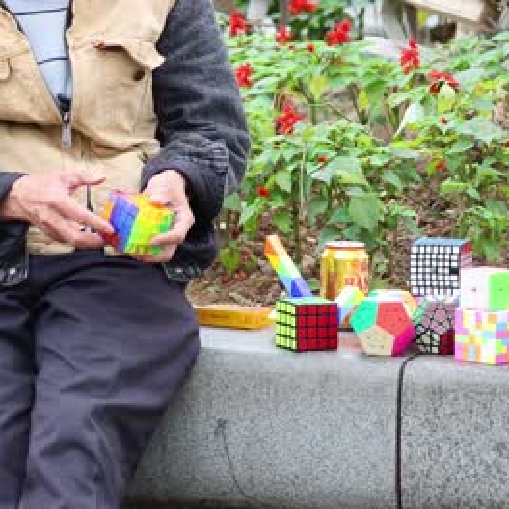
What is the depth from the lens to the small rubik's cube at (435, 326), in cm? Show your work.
Opposite edges: (434, 297), (434, 354)
True span parallel to the image plane ≈ 10.1 cm
Span in pixels = 354 − 297 = 57 px
Focal length ≈ 3590 px
Depth = focal length × true span / span in pixels = 3590 × 10.1 / 57 = 636.1 cm
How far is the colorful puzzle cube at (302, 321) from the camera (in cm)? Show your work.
Opposite edges: (274, 324), (338, 324)
True span parallel to the image plane ≈ 11.6 cm
Span in pixels = 338 − 274 = 64 px
Depth = focal length × true span / span in pixels = 3590 × 11.6 / 64 = 650.7 cm
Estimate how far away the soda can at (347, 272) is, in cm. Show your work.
Opposite edges: (333, 241), (333, 299)
True span parallel to the image plane ≈ 11.4 cm
Span in pixels = 299 − 241 = 58 px
Depth = focal length × true span / span in pixels = 3590 × 11.4 / 58 = 705.6 cm
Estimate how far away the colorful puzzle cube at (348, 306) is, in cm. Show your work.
Opposite edges: (359, 289), (339, 327)
True span parallel to the image plane ≈ 8.2 cm
Span in pixels = √((359 − 339)² + (327 − 289)²) = 43 px
Depth = focal length × true span / span in pixels = 3590 × 8.2 / 43 = 684.6 cm
